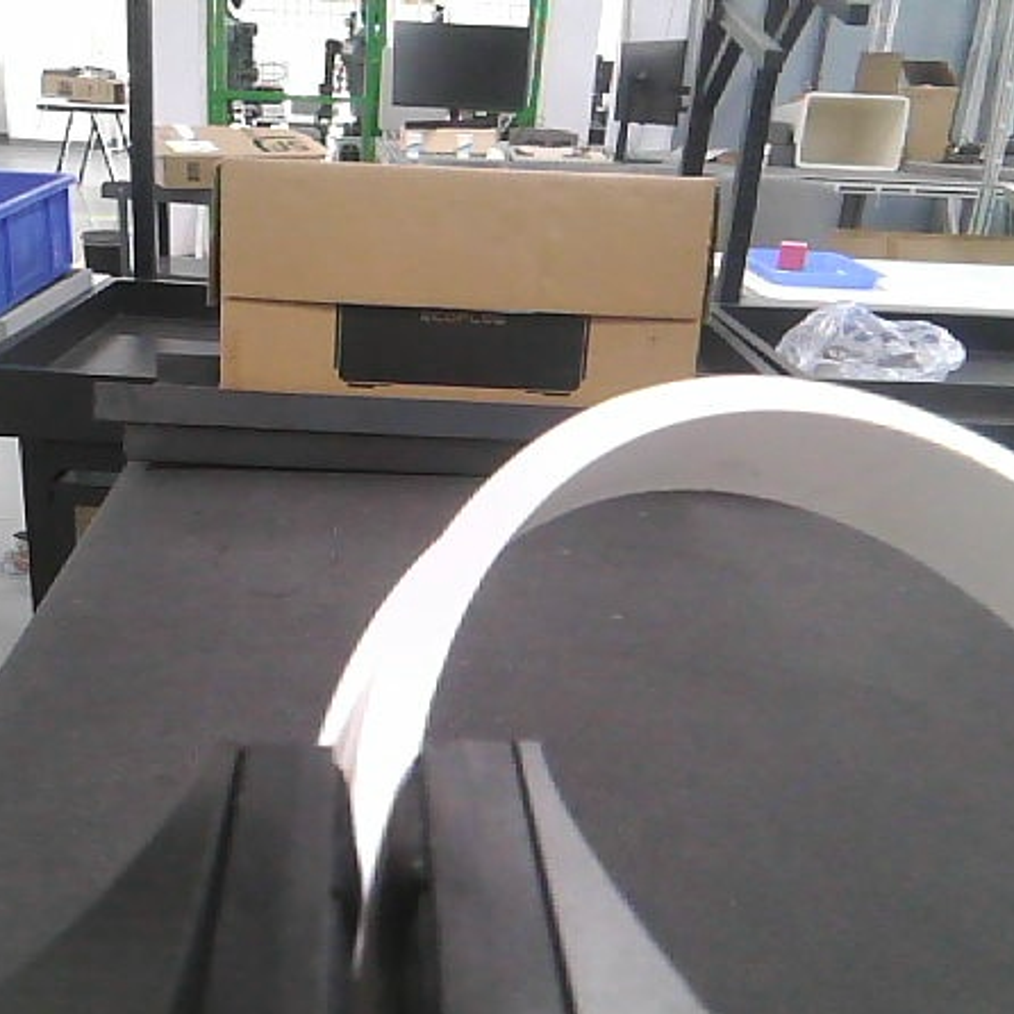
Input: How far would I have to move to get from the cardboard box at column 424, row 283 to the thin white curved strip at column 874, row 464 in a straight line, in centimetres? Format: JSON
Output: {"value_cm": 92}
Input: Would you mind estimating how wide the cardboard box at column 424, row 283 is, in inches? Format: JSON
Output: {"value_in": 8}
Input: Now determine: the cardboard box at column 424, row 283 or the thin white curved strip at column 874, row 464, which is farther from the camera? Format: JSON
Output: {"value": "cardboard box"}
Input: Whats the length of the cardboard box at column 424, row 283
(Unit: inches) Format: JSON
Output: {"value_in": 18}
